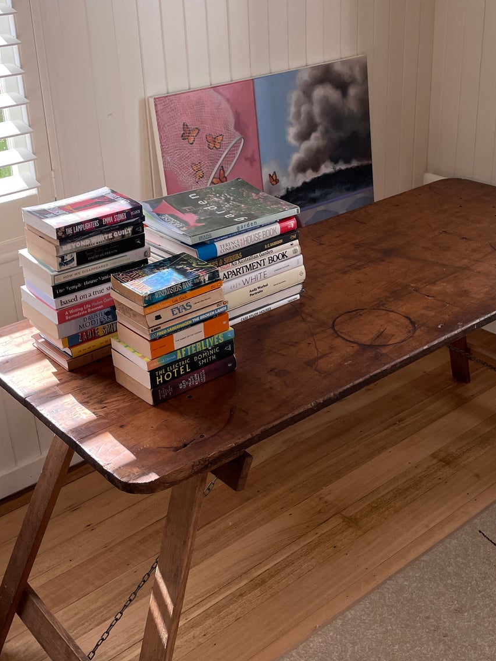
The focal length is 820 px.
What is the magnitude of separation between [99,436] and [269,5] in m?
1.59

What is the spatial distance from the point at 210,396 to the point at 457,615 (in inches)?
35.6

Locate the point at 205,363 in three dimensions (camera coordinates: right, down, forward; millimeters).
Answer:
(-83, 62, 1594)

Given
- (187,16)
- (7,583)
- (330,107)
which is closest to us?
(7,583)

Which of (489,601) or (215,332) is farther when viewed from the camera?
(489,601)

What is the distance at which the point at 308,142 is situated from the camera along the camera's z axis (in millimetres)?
2706

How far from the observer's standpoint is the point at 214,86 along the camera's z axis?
7.94 feet

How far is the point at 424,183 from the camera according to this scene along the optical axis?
3204mm

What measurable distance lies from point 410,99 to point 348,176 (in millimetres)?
435

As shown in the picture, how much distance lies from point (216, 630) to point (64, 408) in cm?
77

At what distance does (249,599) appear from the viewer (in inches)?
81.8

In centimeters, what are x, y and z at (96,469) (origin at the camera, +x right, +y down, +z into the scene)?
(-25, 22, 136)

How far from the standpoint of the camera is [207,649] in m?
1.96

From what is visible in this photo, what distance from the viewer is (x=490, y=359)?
120 inches

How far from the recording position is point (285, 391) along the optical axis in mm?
1568

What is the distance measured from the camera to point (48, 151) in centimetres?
215

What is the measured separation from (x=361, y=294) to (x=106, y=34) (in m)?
0.99

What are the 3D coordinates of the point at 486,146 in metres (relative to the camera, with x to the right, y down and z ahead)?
(0.88, -0.68, 2.96)

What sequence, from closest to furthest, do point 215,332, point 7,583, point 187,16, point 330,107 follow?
point 215,332, point 7,583, point 187,16, point 330,107

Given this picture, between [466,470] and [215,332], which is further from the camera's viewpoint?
[466,470]

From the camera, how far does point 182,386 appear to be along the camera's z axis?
1575 millimetres

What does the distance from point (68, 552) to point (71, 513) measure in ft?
0.53
